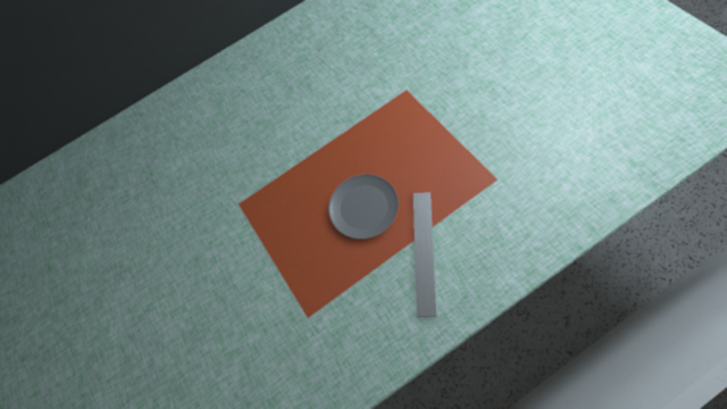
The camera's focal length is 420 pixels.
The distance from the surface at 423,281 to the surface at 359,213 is 19.1 cm.
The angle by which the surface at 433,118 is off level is 1°.
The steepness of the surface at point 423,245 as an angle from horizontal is 0°.
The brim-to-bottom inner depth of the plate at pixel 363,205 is 0.8 cm.
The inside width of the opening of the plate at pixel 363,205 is 14.2 cm.
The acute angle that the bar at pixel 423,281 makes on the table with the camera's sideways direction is 89°.
